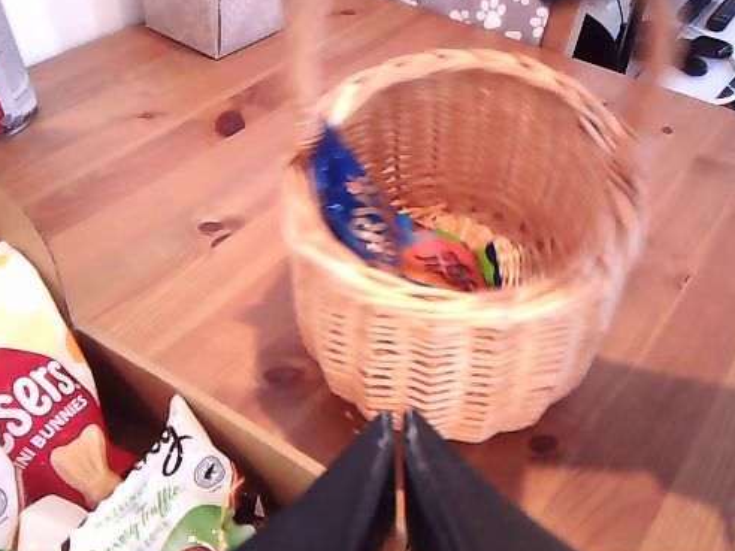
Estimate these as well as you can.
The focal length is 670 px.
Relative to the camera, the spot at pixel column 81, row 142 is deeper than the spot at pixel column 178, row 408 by 27 cm.
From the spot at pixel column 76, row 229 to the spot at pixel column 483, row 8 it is 49 cm.
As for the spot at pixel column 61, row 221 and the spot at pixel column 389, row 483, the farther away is the spot at pixel column 61, row 221.
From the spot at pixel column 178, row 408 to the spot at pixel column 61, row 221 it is 26 cm.
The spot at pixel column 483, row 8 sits 73 cm from the camera.
